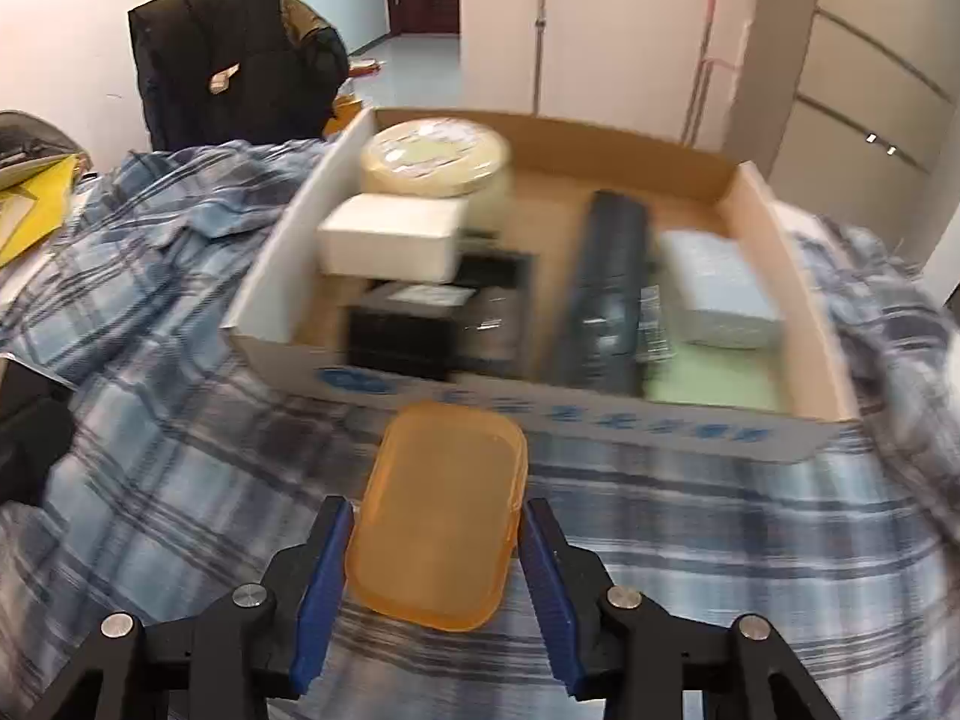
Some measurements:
### In the real world, how wide is the orange container?
40 mm.

### Measure the straight-line distance from the cardboard box at (284, 314) to the orange container at (438, 520).
120 mm.

